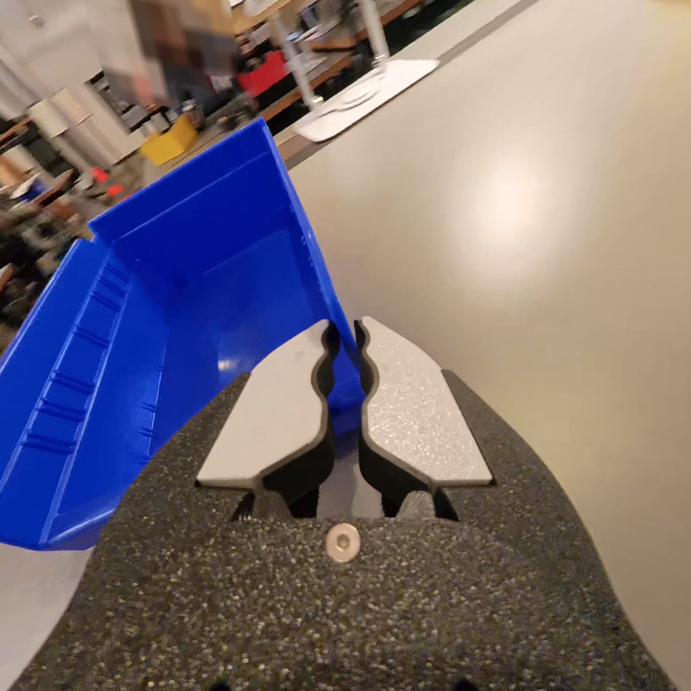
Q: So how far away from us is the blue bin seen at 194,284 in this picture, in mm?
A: 350 millimetres
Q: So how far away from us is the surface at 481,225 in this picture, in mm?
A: 238 millimetres
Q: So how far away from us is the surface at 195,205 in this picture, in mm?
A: 308 millimetres
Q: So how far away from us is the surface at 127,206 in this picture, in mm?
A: 290 millimetres
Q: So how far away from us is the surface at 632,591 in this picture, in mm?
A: 109 millimetres
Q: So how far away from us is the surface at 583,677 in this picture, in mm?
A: 37 millimetres
